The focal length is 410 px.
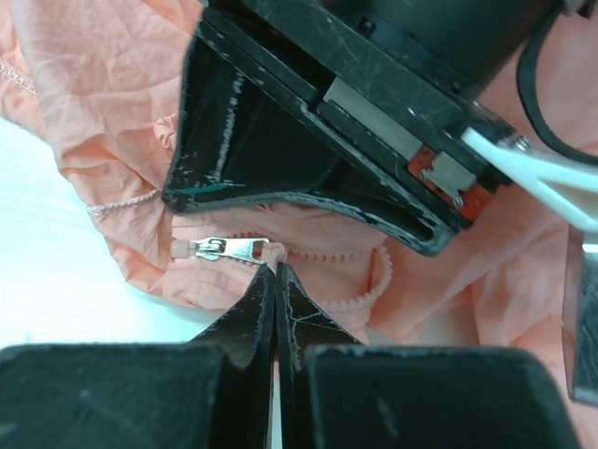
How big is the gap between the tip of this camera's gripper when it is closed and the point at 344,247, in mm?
31

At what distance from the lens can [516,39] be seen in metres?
0.104

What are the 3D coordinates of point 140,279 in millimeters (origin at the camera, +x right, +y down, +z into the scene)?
(-68, 23, 169)

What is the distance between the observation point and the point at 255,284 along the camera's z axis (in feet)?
0.392

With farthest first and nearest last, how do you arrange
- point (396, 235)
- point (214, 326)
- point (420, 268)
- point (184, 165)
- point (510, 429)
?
point (420, 268) → point (184, 165) → point (396, 235) → point (214, 326) → point (510, 429)

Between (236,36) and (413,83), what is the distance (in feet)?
0.168

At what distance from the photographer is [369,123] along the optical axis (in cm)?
9.9

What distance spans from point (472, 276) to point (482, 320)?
36 millimetres

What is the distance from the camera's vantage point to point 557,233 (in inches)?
7.27

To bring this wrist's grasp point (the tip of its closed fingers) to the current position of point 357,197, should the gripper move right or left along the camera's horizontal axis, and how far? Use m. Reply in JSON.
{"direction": "right", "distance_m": 0.025}

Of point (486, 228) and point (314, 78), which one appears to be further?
point (486, 228)

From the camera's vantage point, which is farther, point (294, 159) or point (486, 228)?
point (486, 228)

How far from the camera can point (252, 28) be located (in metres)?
0.111

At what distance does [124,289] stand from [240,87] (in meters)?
0.110

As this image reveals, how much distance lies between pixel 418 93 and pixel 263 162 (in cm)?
5.7

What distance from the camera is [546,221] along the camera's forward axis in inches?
6.85

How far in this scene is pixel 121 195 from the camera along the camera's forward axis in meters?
0.164

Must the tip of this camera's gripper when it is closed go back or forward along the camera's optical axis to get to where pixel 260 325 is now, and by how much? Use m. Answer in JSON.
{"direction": "back", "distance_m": 0.062}

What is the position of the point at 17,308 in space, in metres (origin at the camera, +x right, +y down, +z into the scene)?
(-0.121, 0.036, 0.166)

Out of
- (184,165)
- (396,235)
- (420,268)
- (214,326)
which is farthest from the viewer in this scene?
(420,268)

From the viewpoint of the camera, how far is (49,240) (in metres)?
0.172

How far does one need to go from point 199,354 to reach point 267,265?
0.119m

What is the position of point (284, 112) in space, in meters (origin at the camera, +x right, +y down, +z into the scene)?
(-0.004, -0.033, 0.119)

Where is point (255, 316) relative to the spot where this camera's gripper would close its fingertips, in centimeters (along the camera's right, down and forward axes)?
(-0.1, 0.4, -5.7)

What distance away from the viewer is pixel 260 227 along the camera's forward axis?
16.5 centimetres

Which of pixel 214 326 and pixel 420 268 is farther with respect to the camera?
pixel 420 268

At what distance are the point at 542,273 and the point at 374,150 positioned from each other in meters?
0.136
